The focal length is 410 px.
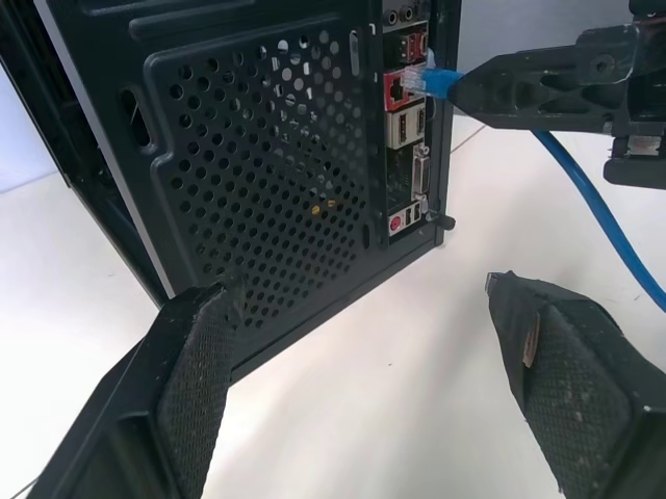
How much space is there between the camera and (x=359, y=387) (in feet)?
0.715

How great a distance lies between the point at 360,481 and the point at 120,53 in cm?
19.1

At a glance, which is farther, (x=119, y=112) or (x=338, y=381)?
(x=338, y=381)

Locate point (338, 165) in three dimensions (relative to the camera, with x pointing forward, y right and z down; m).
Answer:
(0.205, 0.003, -0.043)

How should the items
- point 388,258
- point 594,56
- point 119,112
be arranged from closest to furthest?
point 594,56 < point 119,112 < point 388,258

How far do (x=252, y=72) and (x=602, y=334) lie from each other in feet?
0.484

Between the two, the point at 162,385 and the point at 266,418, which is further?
the point at 266,418

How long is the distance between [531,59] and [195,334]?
143mm

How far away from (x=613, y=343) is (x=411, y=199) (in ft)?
0.672

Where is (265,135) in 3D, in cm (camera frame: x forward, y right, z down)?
(17.4, -2.8, -5.0)

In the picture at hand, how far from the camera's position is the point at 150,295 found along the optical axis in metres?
0.286

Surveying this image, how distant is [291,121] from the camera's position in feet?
0.593

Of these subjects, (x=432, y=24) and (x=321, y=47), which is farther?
(x=432, y=24)

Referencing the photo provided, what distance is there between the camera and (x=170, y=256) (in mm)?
171

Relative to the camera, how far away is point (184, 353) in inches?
2.66

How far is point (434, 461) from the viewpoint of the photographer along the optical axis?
0.603 feet

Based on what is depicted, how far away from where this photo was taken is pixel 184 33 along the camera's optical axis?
139mm

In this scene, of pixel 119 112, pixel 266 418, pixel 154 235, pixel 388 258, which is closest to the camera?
pixel 119 112

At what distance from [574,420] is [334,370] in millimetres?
169

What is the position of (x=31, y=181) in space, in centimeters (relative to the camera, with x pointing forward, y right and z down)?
(46.2, -34.4, -8.1)

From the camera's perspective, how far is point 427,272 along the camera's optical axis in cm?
28.5

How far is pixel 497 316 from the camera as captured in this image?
3.84 inches

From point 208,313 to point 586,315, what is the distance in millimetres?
70
